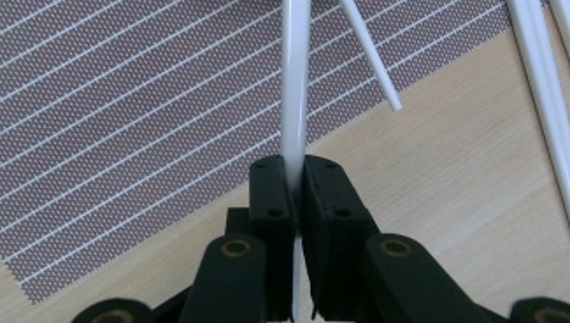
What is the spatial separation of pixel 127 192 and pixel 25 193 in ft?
0.152

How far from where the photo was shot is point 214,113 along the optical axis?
0.180 m

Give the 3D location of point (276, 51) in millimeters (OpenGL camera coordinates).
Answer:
(-4, 52, -182)

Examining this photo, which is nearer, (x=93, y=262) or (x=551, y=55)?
(x=93, y=262)

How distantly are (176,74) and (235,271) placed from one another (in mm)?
133

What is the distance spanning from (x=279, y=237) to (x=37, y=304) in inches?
6.30

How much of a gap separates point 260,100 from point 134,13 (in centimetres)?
7.1

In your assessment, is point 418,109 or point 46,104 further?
point 418,109

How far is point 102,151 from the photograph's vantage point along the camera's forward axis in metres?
0.174

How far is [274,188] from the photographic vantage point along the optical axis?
8.9cm

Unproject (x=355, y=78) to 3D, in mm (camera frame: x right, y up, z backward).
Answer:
(34, 41, -189)

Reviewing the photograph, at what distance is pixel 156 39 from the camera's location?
0.174 metres

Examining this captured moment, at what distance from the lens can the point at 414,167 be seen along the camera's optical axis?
0.197 metres

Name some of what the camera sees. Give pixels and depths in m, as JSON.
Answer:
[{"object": "striped placemat", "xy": [83, 102], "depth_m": 0.171}, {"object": "desk", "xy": [453, 155], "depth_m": 0.199}]

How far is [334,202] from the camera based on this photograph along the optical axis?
3.23 inches

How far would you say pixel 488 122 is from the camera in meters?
0.201

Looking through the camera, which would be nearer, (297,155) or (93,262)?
(297,155)

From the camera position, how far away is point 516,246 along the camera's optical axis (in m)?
0.209
